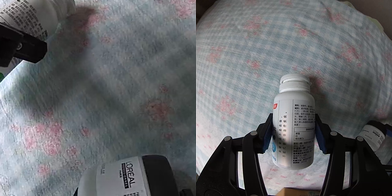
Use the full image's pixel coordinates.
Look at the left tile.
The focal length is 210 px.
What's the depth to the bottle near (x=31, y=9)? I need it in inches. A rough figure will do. approx. 6 in
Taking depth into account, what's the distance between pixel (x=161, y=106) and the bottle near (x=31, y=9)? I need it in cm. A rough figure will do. approx. 12 cm
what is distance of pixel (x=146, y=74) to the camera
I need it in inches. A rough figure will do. approx. 6 in
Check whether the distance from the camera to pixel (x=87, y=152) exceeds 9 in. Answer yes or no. no
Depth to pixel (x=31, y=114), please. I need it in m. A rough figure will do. approx. 0.17 m
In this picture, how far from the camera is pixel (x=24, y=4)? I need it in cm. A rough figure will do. approx. 14 cm
